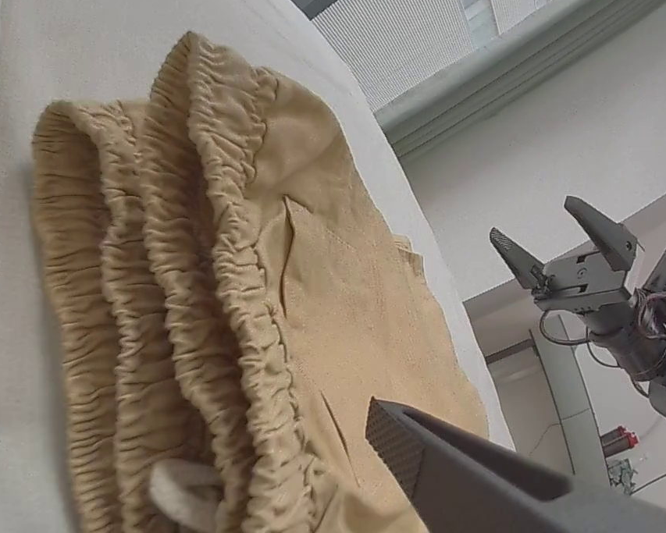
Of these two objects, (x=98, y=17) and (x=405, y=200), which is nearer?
(x=98, y=17)

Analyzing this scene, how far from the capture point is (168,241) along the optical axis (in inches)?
3.44

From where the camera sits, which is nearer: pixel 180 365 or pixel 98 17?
pixel 180 365

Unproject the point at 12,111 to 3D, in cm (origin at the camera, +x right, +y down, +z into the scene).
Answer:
(-9.6, -4.8, 9.2)

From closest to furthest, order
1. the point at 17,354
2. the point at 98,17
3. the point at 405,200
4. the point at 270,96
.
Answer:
the point at 17,354, the point at 270,96, the point at 98,17, the point at 405,200

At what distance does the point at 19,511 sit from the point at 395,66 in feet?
6.08

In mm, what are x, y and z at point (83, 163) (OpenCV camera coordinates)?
(-66, -28, 93)

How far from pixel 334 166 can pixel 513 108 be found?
215.3 centimetres

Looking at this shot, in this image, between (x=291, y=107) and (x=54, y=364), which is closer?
(x=54, y=364)

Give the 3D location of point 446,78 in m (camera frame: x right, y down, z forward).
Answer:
(0.544, -0.798, 1.753)

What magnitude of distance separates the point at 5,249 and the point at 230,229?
0.198 ft

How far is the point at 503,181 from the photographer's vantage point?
2019 millimetres

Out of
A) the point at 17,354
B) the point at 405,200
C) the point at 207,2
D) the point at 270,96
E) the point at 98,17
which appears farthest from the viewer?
the point at 405,200

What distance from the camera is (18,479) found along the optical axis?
0.217 ft

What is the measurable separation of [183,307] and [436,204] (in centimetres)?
214.8

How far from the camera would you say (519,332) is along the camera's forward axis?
8.216ft

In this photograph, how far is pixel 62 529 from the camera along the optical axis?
0.07m

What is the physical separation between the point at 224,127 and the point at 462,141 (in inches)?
86.68

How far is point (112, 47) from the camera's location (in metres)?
0.15

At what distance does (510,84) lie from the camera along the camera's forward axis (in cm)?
188.0

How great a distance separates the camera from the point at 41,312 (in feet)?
0.28

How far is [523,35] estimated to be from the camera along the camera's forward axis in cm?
162.8

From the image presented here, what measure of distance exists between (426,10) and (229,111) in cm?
168.3
